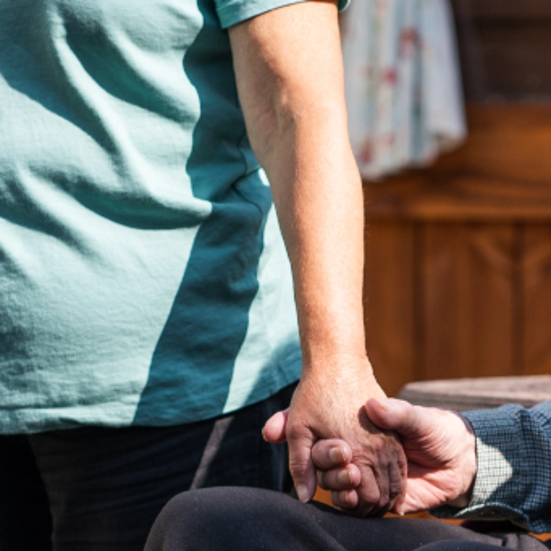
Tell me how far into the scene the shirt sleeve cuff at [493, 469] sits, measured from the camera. 1.82 metres
